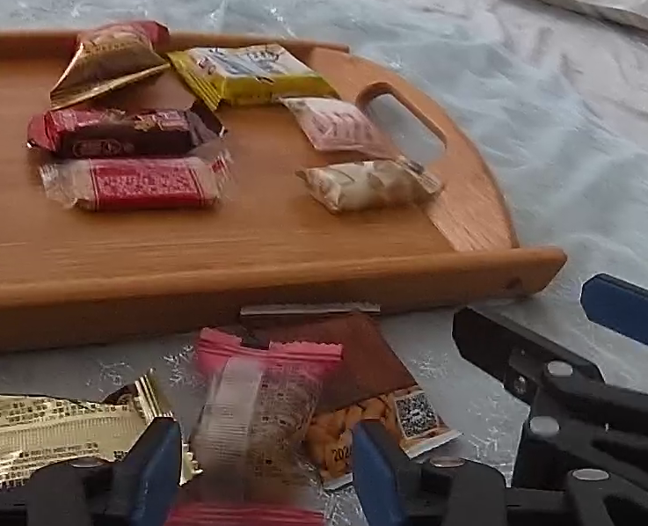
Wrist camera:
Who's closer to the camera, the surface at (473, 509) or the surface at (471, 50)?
The surface at (473, 509).

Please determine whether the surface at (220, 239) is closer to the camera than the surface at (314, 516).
No.

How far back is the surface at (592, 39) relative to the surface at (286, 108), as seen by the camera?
0.518 m.

